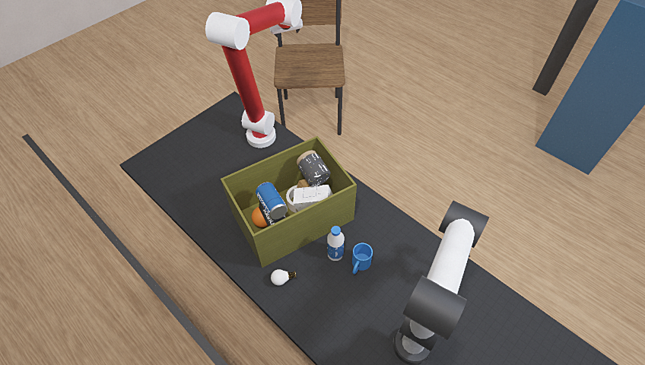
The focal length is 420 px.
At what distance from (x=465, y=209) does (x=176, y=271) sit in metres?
1.789

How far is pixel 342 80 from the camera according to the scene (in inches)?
101.16

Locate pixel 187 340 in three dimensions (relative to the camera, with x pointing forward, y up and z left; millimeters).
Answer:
(2107, -791, 677)

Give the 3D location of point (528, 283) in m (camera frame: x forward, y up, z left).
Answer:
(2.260, -0.542, -1.106)

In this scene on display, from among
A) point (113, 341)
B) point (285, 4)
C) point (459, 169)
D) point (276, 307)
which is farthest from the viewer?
point (459, 169)

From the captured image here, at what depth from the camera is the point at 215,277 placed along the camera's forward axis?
2304mm

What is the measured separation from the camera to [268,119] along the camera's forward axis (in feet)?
5.631

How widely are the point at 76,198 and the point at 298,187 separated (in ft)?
2.360

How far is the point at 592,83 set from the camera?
232.3 cm

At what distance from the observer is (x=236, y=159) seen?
1.759m

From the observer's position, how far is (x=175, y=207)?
1.617m

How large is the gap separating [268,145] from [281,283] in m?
0.642

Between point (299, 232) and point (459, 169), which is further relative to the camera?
point (459, 169)

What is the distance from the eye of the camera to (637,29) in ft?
6.631

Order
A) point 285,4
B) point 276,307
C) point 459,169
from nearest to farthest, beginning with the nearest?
point 276,307, point 285,4, point 459,169

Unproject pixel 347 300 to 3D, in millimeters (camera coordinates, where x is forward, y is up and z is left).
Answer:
(1388, -390, -82)

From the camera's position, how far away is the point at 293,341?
4.314 ft

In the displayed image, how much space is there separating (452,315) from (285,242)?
0.734 meters

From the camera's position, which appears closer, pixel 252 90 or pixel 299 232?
pixel 299 232

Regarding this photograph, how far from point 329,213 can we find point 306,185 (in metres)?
0.168

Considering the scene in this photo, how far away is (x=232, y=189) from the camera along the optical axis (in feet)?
4.869

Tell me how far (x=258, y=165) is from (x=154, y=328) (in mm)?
1228
